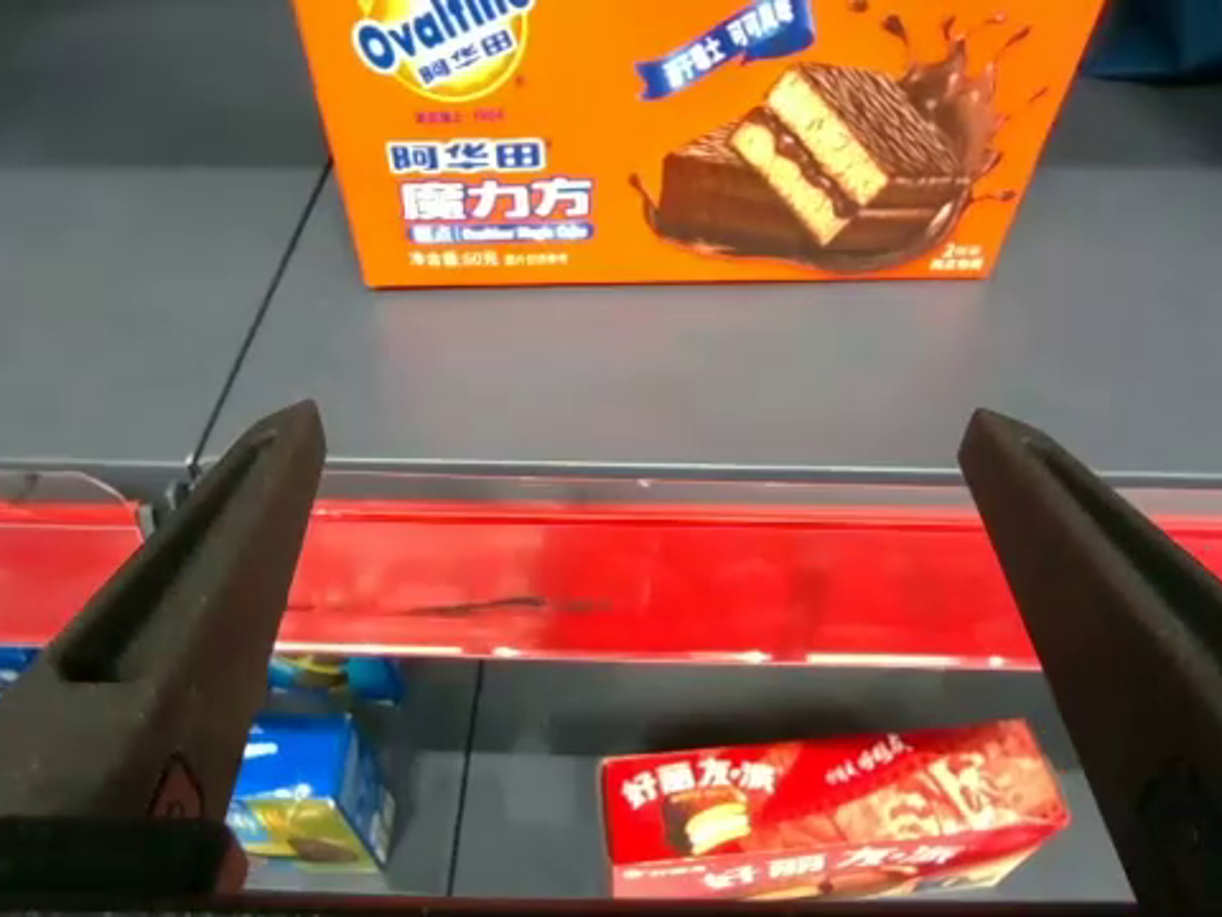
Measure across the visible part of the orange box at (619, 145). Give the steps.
Actual size ≈ 18.8 cm
Endpoints: (329, 145), (1042, 145)
Apparent size = 1042 - 329 = 713 px
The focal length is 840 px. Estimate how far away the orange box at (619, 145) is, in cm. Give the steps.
Distance = focal length × actual size / apparent size = 840 × 18.8 / 713 = 22.1 cm
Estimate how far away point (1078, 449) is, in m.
0.21
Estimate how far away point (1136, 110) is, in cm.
31.3
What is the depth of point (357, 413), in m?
0.22
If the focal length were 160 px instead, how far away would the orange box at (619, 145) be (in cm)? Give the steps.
Distance = focal length × actual size / apparent size = 160 × 18.8 / 713 = 4.2 cm
